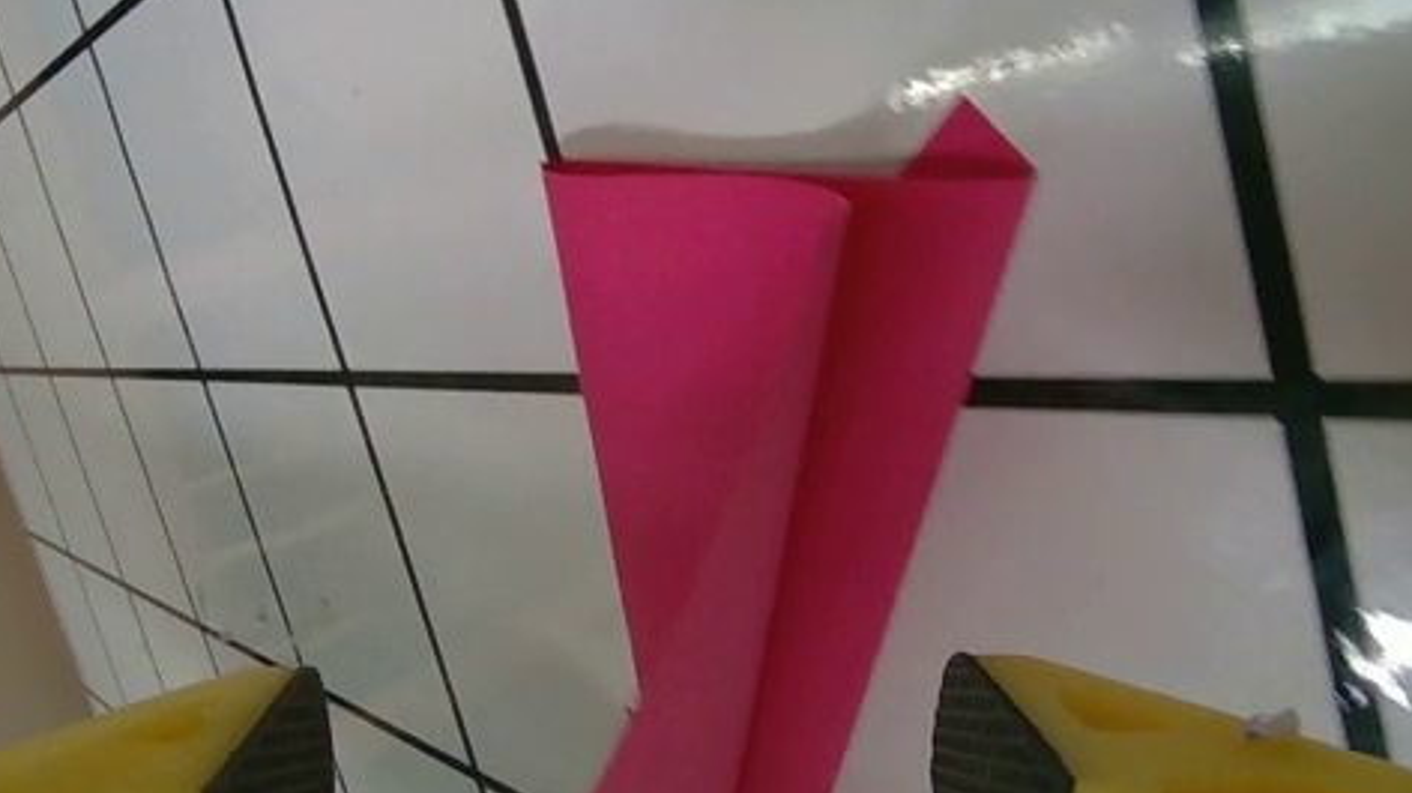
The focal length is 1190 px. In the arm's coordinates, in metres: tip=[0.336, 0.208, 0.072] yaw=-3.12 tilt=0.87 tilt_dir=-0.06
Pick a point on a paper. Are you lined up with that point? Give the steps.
Paper: pixel (773, 456)
Where the gripper would land if lowered vertically: (1050, 454)
Gap right in the picture ≈ -0.030 m
Gap up in the picture ≈ -0.008 m
Picture right, in the arm's axes = (cos(yaw), sin(yaw)) = (cos(-3.12), sin(-3.12)) = (-1.000, -0.022)
Picture up, in the arm's axes = (-sin(yaw), cos(yaw)) = (0.022, -1.000)
Move = gap right * picture right + gap up * picture up = -0.030 * (-1.000, -0.022) + (-0.008) * (0.022, -1.000) = (0.030, 0.009) m
New position = tip + move = (0.336, 0.208) + (0.030, 0.009) = (0.366, 0.217) m
Length of the move = sqrt(0.030^2 + 0.009^2) = 0.031 m
Lined up (within 0.02 m)? 0.031 >= 0.02, so no
